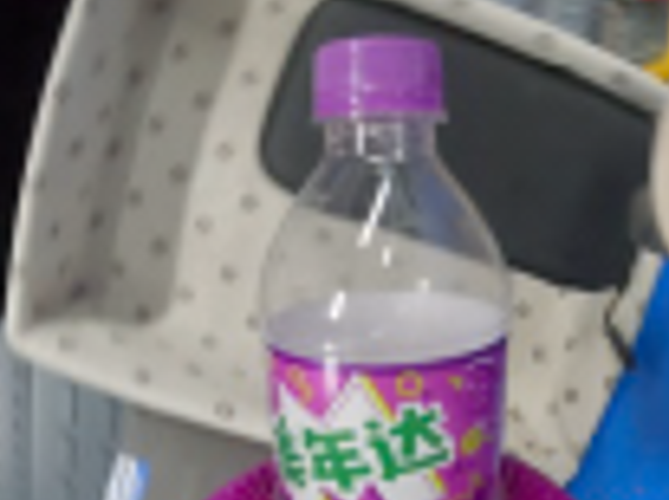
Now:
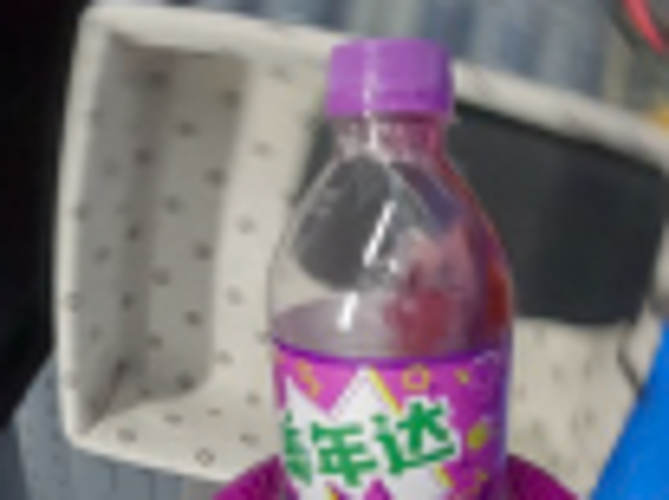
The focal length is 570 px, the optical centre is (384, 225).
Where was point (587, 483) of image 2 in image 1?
[567, 473]
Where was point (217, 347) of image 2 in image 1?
[180, 280]
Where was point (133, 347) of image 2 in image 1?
[94, 270]
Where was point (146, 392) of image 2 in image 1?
[99, 314]
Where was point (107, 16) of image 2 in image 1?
out of view
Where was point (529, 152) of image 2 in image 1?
[509, 74]
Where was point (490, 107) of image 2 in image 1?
[472, 29]
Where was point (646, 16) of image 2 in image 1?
out of view
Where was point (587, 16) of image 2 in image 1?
out of view
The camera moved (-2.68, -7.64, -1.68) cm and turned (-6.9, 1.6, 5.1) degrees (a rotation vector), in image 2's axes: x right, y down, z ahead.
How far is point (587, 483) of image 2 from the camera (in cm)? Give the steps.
Match in image 1: (567, 473)
Lens distortion: too large to triangulate
Estimated depth: about 34.8 cm
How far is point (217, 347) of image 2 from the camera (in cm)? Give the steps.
Match in image 1: (180, 280)
Lens distortion: too large to triangulate
Estimated depth: about 36.2 cm
